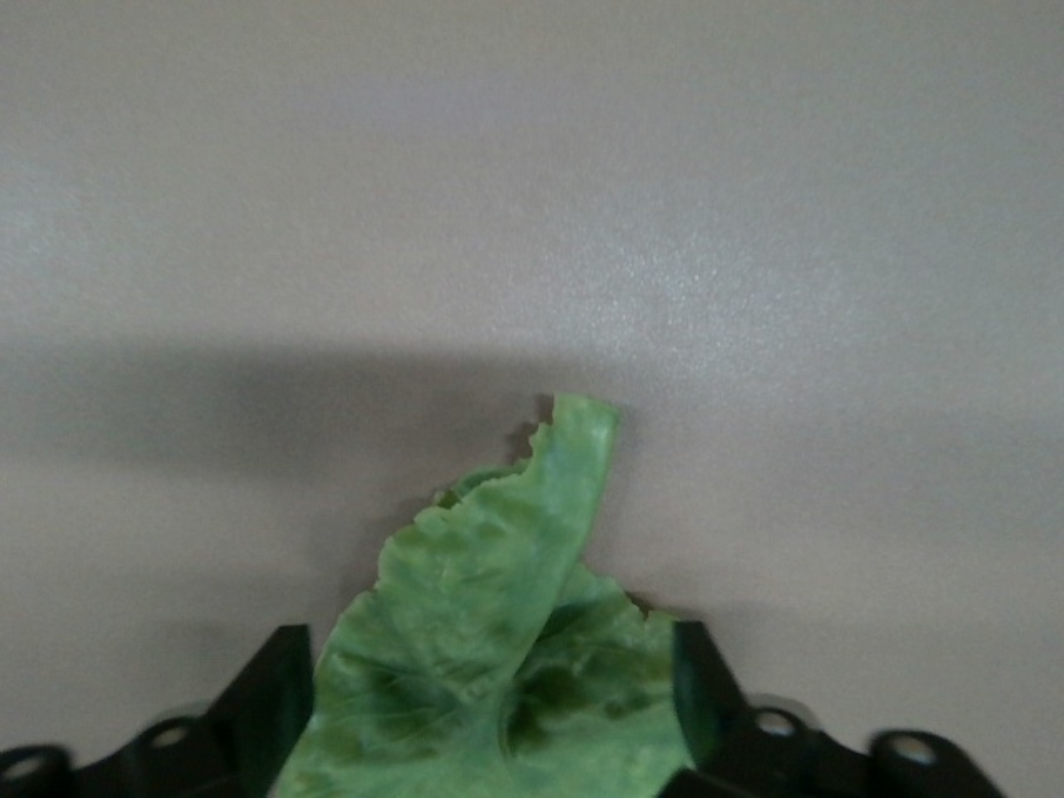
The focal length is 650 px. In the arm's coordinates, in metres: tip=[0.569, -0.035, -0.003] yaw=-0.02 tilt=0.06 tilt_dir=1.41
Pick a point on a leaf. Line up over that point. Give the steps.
Leaf: at (501, 647)
Where the gripper would land: (493, 635)
Gap right in the picture ≈ 0.002 m
Gap up in the picture ≈ 0.002 m
Picture right, in the arm's axes = (cos(yaw), sin(yaw)) = (cos(-0.02), sin(-0.02)) = (1.000, -0.020)
Picture up, in the arm's axes = (-sin(yaw), cos(yaw)) = (0.020, 1.000)
Move = gap right × picture right + gap up × picture up = 0.002 × (1.000, -0.020) + 0.002 × (0.020, 1.000) = (0.002, 0.002) m
Target = tip + move = (0.569, -0.035) + (0.002, 0.002) = (0.571, -0.033) m
Distance to move = √(0.002² + 0.002²) = 0.003 m
Already lined up (within 0.02 m)? 0.003 < 0.02, so yes
